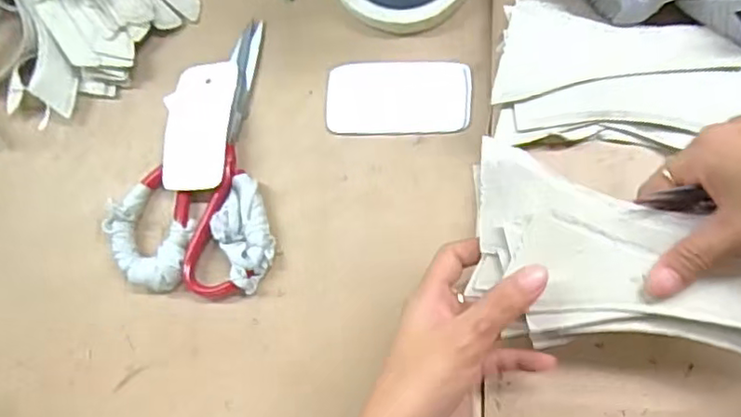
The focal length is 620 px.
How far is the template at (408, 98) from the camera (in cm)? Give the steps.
Opposite edges: (325, 100), (471, 97)
Actual size: about 11.0 cm
Size in the image = sqrt((471 - 325)^2 + (100 - 97)^2) = 146 px
Distance = focal length * actual size / size in the image = 620 * 11.0 / 146 = 46.7 cm
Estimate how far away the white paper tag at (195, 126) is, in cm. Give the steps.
Opposite edges: (203, 64), (186, 191)
Actual size: about 9.8 cm
Size in the image = sqrt((203 - 186)^2 + (191 - 64)^2) = 128 px
Distance = focal length * actual size / size in the image = 620 * 9.8 / 128 = 47.5 cm
